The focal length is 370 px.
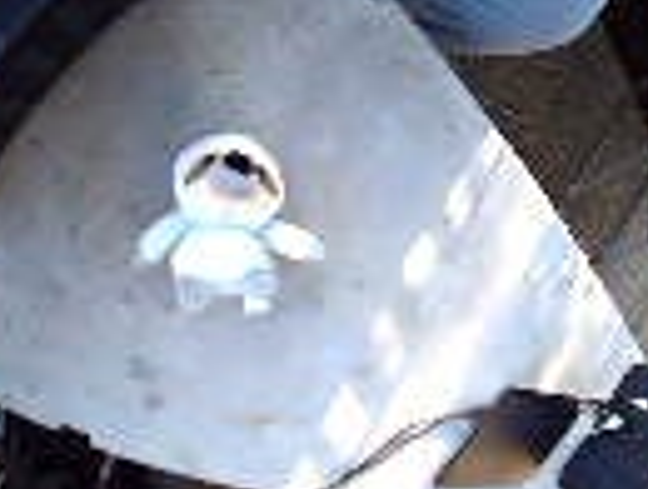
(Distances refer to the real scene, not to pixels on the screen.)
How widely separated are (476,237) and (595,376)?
0.59m

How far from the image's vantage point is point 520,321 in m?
0.55

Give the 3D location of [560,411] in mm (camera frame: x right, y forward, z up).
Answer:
(499, 661, -375)

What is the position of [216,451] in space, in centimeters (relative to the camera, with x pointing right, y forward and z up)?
(-14.9, 44.7, -25.6)

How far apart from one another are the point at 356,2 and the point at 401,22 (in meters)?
0.05

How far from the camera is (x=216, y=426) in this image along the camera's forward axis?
43.6cm

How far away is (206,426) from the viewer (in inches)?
17.02

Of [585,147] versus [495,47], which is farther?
[585,147]

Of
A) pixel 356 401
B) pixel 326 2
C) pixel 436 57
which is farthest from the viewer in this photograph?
pixel 356 401

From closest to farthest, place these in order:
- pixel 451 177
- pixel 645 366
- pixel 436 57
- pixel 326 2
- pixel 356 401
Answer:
pixel 326 2
pixel 436 57
pixel 451 177
pixel 356 401
pixel 645 366

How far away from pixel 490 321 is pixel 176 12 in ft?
1.80

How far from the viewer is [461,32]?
41.6 cm

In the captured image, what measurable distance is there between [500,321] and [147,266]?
48.3 cm

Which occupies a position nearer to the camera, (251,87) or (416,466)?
(251,87)

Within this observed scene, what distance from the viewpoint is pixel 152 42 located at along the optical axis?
30.4 cm

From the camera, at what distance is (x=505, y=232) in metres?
0.48

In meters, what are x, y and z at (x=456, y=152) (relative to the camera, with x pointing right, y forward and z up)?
(0.154, 0.425, 0.113)

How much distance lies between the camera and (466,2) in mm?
372

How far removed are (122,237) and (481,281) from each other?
0.44m

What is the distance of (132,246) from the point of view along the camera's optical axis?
35.0cm

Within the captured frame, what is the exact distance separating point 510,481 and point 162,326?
0.79 metres

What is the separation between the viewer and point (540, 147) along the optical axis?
1039 mm
